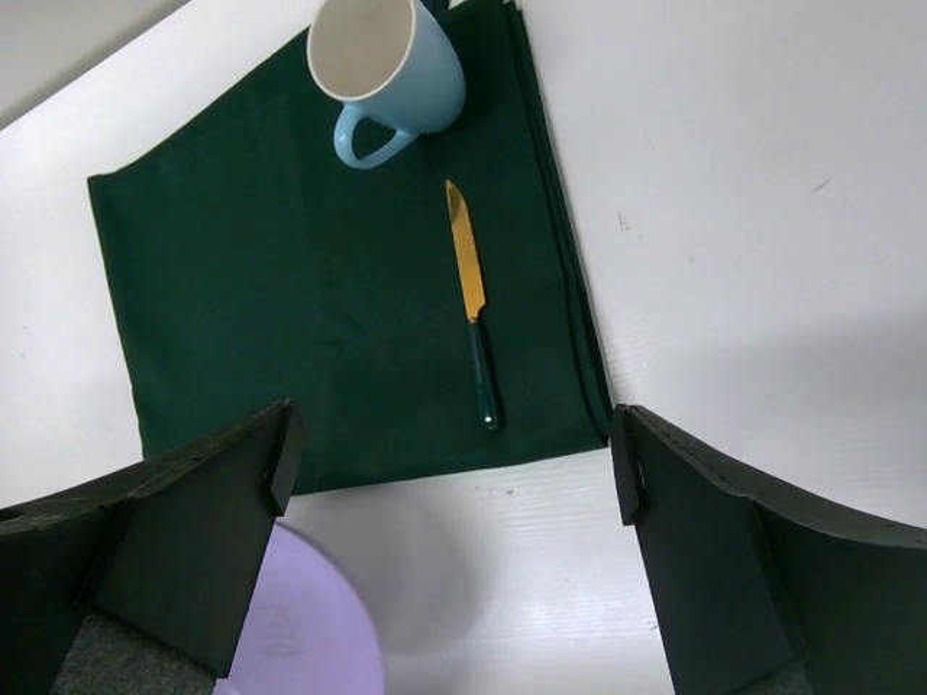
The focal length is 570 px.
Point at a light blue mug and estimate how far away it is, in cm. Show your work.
Location: (381, 57)
Edges: (324, 92), (454, 51)
Size in pixels = sqrt((454 - 324)^2 + (92 - 51)^2) = 136 px
Physical size: about 9.5 cm
Distance = focal length * physical size / size in pixels = 570 * 9.5 / 136 = 39.8 cm
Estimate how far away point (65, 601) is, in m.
0.07
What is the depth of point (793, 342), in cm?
35.4
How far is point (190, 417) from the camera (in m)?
0.55
